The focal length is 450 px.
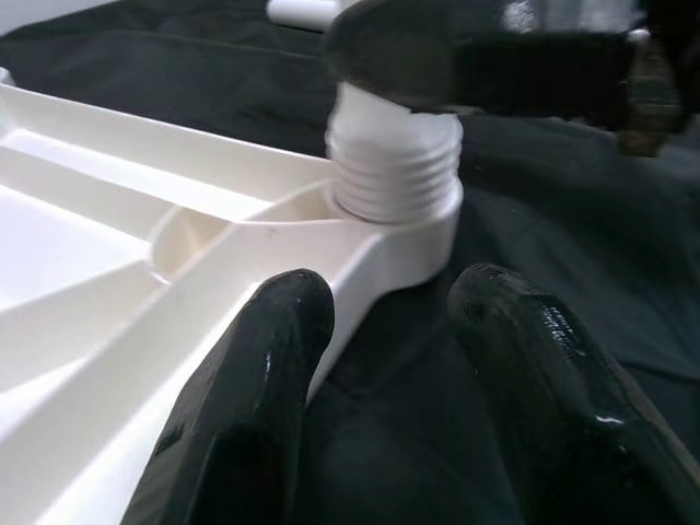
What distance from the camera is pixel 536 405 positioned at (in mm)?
64

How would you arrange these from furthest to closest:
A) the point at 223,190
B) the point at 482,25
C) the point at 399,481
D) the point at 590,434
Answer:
the point at 223,190 → the point at 399,481 → the point at 482,25 → the point at 590,434

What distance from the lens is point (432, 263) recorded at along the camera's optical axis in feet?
0.624

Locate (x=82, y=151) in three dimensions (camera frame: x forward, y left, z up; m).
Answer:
(0.282, 0.172, 0.070)

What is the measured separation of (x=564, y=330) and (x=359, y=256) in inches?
4.01

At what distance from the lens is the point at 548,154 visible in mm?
285

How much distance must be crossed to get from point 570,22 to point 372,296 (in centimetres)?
12.3

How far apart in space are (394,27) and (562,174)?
20.8 cm

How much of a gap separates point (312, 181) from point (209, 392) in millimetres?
156

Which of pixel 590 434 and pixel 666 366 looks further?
pixel 666 366

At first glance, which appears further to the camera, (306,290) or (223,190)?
(223,190)

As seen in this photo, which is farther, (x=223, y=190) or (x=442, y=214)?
(x=223, y=190)

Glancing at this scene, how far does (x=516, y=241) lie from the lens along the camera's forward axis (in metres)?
0.226

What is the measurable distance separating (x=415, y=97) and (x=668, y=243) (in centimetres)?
18.7

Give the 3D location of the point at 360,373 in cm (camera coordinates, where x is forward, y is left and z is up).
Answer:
(17.3, -0.3, -4.3)

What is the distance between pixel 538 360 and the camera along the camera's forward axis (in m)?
0.064

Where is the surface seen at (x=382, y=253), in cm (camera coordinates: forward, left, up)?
(17.4, -1.1, 0.3)

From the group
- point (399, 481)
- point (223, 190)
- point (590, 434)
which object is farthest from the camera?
point (223, 190)

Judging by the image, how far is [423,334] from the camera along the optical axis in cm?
18.3

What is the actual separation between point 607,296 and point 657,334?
2.4cm

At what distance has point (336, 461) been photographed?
5.85 inches

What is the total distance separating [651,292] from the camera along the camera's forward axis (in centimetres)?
19.9

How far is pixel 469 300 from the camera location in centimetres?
9.1
